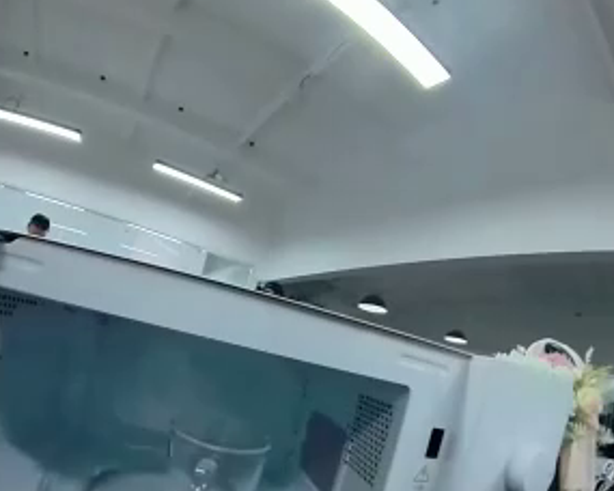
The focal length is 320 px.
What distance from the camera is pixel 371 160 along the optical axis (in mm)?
4421

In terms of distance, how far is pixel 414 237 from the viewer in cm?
344.5

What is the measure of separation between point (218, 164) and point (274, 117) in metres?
1.45

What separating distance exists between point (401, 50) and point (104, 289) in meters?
2.27

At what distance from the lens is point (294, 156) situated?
4940mm

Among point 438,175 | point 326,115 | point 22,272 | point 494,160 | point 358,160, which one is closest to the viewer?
point 22,272

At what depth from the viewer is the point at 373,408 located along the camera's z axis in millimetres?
236

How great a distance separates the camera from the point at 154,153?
16.496 feet

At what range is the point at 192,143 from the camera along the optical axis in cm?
482.5

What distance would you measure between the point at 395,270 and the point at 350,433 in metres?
3.55

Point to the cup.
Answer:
(197, 485)

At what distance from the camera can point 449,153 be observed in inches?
135.54

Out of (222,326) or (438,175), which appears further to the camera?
(438,175)

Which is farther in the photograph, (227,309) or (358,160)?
(358,160)

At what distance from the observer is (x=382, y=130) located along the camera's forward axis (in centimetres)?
403.0

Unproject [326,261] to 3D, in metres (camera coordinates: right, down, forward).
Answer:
(0.264, 0.212, 4.480)

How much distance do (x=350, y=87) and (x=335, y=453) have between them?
3832 mm

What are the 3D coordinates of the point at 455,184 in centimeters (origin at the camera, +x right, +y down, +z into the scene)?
(147.2, -65.9, 325.9)
